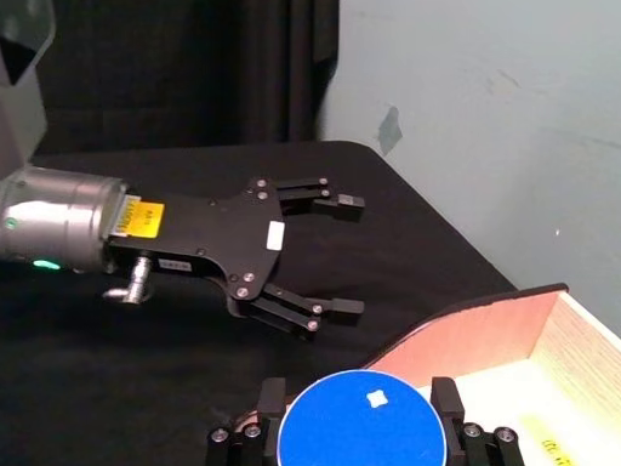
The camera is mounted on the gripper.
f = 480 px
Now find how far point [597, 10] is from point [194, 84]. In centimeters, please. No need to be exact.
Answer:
68 centimeters or so.
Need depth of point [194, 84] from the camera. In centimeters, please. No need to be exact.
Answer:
It's about 88 centimeters away.
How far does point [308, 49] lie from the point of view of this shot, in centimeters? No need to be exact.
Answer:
85 centimeters or so.
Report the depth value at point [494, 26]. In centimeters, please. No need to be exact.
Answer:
48 centimeters or so.
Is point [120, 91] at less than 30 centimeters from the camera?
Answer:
no
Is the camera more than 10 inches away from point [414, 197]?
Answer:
yes
